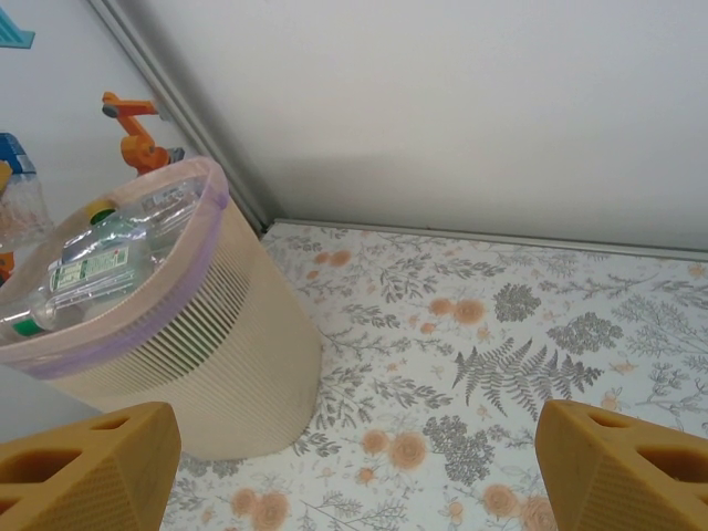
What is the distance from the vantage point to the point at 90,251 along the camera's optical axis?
43.5 centimetres

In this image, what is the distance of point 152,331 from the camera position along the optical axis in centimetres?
36.3

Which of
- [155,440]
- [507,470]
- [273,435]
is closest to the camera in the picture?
[155,440]

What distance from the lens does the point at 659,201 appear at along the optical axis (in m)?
0.523

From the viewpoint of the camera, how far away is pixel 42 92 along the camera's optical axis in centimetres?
64.2

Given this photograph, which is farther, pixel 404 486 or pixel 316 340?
pixel 316 340

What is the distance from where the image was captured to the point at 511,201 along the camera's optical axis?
637 millimetres

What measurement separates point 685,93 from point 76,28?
0.815m

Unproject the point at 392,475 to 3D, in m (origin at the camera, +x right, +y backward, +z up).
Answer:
(0.040, -0.466, -0.226)

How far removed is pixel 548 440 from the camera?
0.090 metres

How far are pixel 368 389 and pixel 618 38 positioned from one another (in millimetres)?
469

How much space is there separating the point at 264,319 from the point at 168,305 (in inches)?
4.99

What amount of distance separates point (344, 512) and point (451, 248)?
38.9cm

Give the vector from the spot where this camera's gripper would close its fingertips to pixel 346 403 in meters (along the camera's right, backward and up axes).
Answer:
(-0.011, -0.458, -0.141)

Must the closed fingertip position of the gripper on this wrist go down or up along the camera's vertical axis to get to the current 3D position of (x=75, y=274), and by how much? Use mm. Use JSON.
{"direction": "up", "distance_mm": 24}

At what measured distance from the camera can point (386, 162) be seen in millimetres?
708

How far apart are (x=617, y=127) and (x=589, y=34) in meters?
0.111

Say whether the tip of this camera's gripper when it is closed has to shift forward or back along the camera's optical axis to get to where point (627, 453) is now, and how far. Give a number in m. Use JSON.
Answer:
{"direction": "back", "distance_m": 0.026}

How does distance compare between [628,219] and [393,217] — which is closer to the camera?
[628,219]

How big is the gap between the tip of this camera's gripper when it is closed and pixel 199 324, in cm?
33.3

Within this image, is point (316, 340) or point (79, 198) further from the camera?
point (79, 198)

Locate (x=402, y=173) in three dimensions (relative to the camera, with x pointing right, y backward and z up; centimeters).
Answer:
(7.6, -71.0, 14.9)

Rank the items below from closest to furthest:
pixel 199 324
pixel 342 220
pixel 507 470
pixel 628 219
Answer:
pixel 199 324 < pixel 507 470 < pixel 628 219 < pixel 342 220

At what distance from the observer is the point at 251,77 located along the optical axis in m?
0.726

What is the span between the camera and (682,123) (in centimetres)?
45.1

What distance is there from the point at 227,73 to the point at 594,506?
812mm

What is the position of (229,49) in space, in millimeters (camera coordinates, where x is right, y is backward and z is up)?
(-204, -702, 349)
